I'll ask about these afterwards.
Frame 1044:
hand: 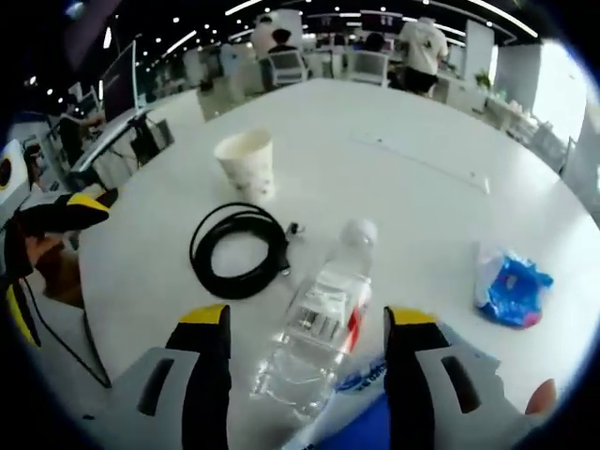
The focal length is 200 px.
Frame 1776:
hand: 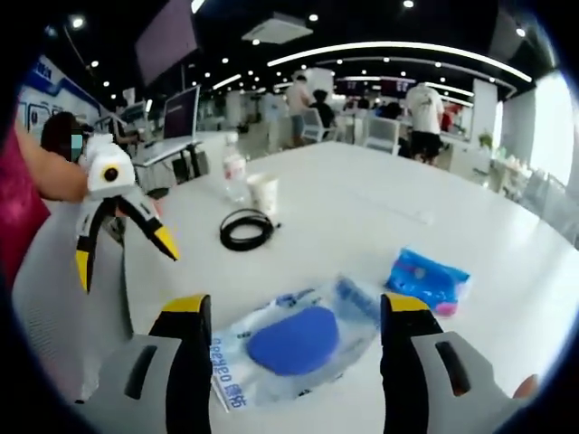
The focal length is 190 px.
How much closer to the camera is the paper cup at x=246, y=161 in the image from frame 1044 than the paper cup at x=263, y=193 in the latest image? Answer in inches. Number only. 7.9
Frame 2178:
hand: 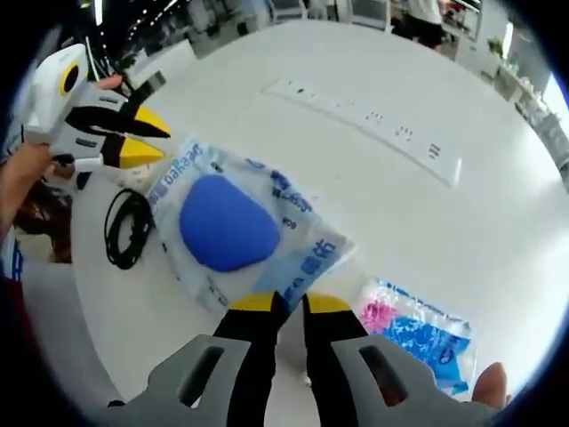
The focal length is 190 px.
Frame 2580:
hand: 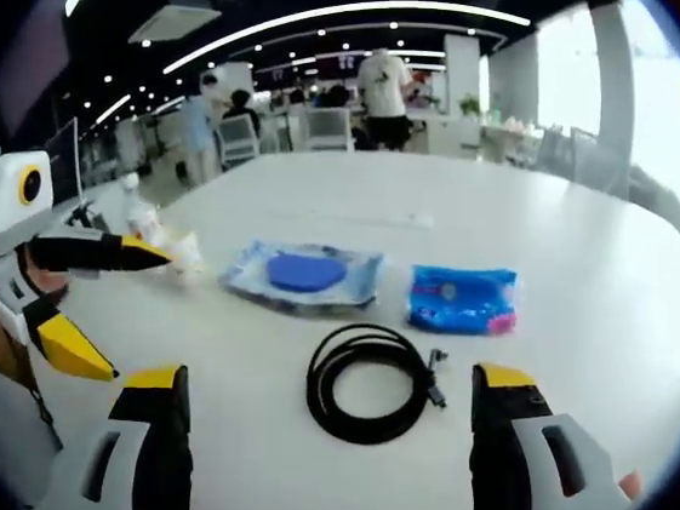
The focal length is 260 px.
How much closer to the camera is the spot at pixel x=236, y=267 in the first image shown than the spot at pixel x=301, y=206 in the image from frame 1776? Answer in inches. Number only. 10.5
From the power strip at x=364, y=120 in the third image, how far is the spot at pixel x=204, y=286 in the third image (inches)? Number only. 9.5
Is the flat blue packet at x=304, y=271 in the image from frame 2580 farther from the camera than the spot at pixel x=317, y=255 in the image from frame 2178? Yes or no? Yes.
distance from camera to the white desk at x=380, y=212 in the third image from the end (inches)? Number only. 16.6
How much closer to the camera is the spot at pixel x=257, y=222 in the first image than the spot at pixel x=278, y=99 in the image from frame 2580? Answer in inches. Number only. 112.5
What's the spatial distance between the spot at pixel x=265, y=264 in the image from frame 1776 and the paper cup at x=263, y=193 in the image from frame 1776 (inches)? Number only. 6.3
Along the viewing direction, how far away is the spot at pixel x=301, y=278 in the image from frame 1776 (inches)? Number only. 10.9
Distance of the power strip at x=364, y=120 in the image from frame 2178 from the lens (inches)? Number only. 7.6
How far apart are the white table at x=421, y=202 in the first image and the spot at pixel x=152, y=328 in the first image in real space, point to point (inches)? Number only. 14.4
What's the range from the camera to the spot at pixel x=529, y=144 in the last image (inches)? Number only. 84.7
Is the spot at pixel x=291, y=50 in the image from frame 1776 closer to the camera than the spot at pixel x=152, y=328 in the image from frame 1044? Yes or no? No.
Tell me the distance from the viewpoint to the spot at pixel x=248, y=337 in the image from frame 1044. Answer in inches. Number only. 5.9
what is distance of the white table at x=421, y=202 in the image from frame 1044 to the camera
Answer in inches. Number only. 9.2
